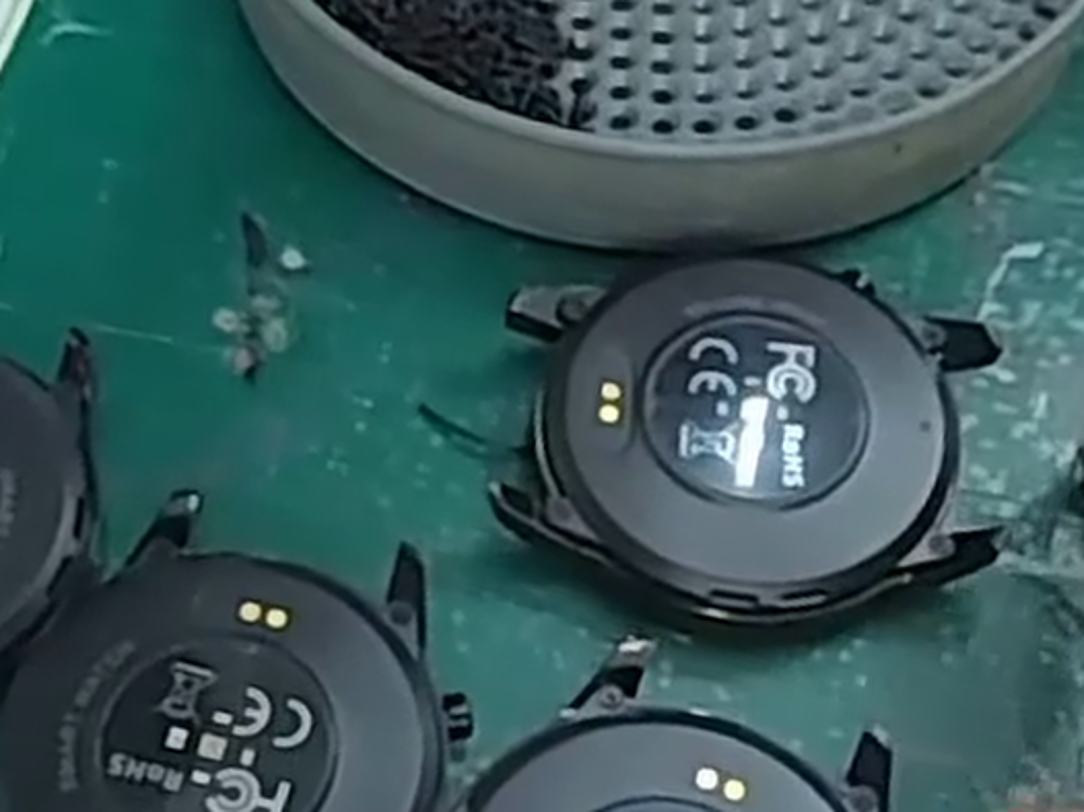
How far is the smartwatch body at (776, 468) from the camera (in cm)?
18.0
